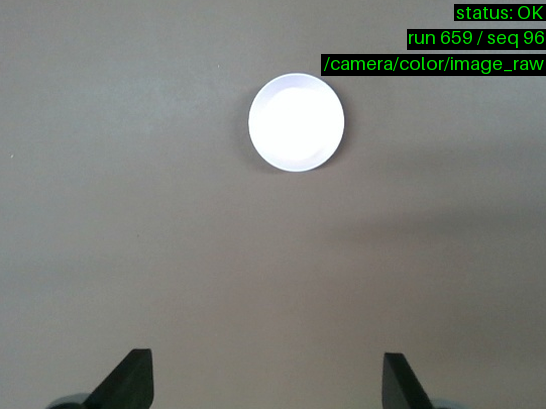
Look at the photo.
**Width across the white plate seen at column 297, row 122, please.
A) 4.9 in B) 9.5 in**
A)

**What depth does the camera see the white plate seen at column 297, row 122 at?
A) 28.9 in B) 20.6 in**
B)

